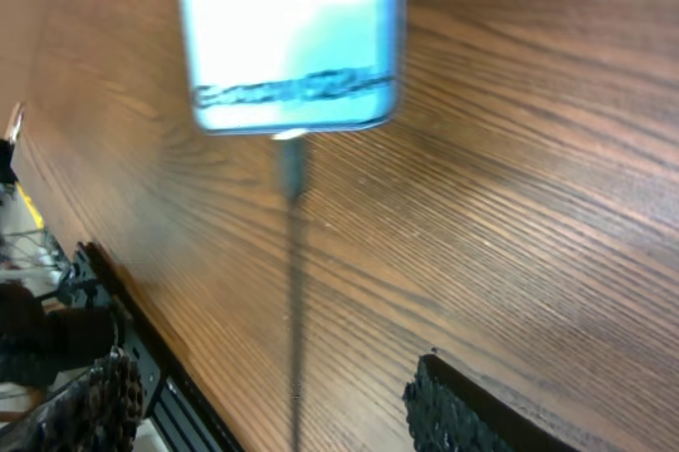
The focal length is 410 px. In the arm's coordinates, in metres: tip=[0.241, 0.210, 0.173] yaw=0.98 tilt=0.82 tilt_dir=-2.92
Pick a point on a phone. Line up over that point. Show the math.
Phone: pixel (292, 58)
Where the gripper would land: (476, 309)
Offset right in the image ~ -0.013 m
Offset up in the image ~ 0.089 m
Image right, in the arm's axes = (cos(yaw), sin(yaw)) = (cos(0.98), sin(0.98)) = (0.557, 0.830)
Image up, in the arm's axes = (-sin(yaw), cos(yaw)) = (-0.830, 0.557)
Move = offset right * image right + offset up * image up = -0.013 * (0.557, 0.830) + 0.089 * (-0.830, 0.557) = (-0.081, 0.039) m
New position = tip + move = (0.241, 0.210) + (-0.081, 0.039) = (0.160, 0.249) m
Distance to move = sqrt((-0.081)**2 + 0.039**2) = 0.090 m
Lined up before moving (within 0.02 m)? 0.090 >= 0.02, so no
